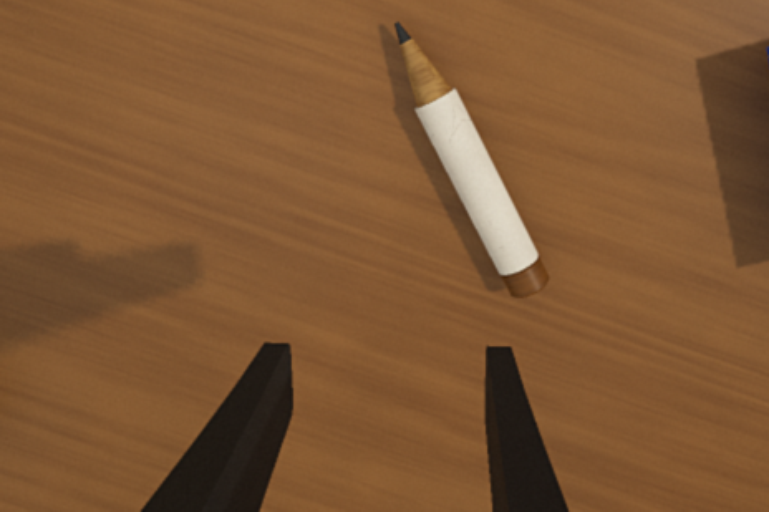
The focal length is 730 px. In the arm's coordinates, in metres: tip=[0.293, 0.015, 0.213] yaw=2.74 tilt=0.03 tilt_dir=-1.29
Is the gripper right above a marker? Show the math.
Marker: pixel (473, 174)
Going straight down, the gripper lands at: (420, 206)
Error right in the picture ≈ 0.018 m
Error up in the picture ≈ 0.015 m
Picture right, in the arm's axes = (cos(yaw), sin(yaw)) = (cos(2.74), sin(2.74)) = (-0.920, 0.391)
Picture up, in the arm's axes = (-sin(yaw), cos(yaw)) = (-0.391, -0.920)
Move = error right · picture right + error up · picture up = 0.018 · (-0.920, 0.391) + 0.015 · (-0.391, -0.920) = (-0.022, -0.007) m
New position = tip + move = (0.293, 0.015) + (-0.022, -0.007) = (0.271, 0.008) m
Length of the move = √((-0.022)² + (-0.007)²) = 0.023 m
Lined up (within 0.02 m)? 0.023 ≥ 0.02, so no
